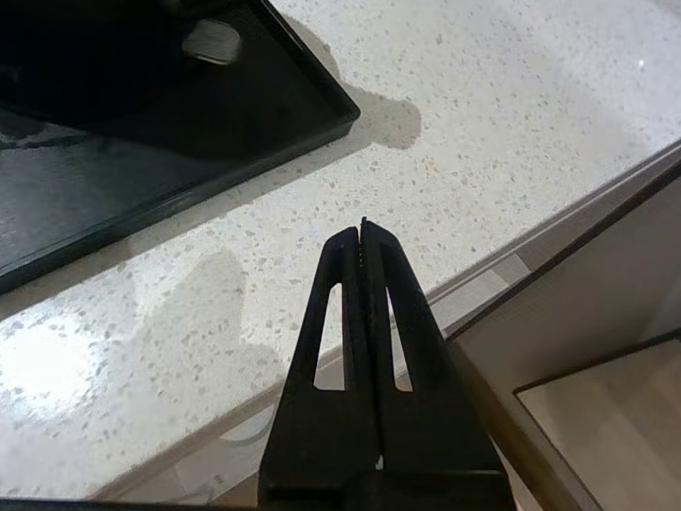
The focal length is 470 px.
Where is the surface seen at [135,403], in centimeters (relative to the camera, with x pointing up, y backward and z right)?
(-6.1, -19.1, -8.5)

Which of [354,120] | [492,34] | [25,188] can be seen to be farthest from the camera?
[492,34]

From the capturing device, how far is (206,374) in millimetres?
203

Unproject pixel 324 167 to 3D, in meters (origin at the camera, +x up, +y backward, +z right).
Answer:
(0.049, -0.262, -0.009)

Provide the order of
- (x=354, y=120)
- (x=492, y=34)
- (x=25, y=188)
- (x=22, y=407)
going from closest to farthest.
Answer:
(x=22, y=407), (x=25, y=188), (x=354, y=120), (x=492, y=34)

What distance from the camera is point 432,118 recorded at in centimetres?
28.8

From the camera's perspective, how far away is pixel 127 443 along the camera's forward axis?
0.184m

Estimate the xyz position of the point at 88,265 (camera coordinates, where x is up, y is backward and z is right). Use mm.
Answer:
(-4, -210, -115)

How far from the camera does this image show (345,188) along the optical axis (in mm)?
257

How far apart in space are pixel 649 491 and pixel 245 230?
46.28 inches

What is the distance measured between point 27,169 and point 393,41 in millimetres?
230

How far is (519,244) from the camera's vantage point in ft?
0.871

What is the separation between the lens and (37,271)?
0.201 m

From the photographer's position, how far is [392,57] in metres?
0.306

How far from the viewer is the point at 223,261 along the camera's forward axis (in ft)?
0.743

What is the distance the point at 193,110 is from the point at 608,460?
115.0 cm

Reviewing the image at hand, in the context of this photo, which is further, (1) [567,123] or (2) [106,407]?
(1) [567,123]

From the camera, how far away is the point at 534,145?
28.9 cm

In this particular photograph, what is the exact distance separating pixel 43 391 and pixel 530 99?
0.310 m

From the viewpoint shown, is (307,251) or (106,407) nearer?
(106,407)

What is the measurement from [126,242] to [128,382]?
66 mm

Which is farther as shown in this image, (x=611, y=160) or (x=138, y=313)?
(x=611, y=160)
